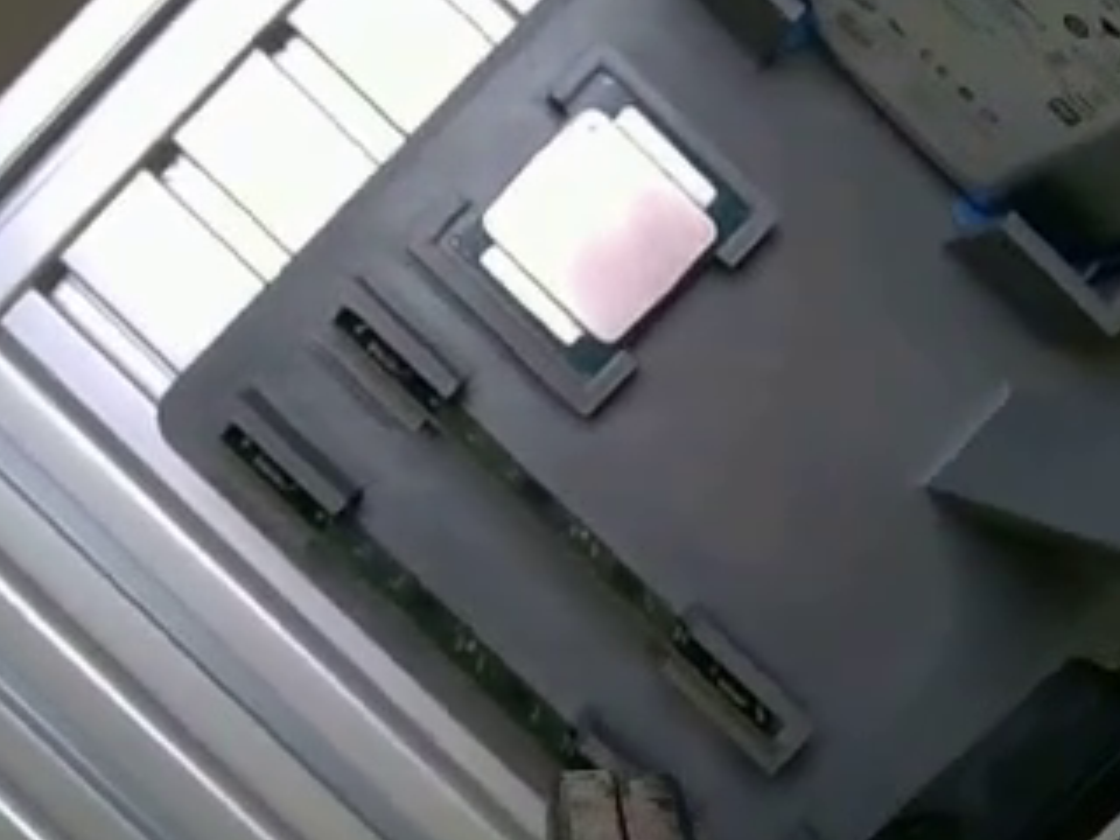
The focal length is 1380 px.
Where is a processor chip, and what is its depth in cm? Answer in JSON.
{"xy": [600, 222], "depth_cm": 30.9}
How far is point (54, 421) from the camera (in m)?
0.334
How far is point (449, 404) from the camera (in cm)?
32.2
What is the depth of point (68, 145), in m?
0.335
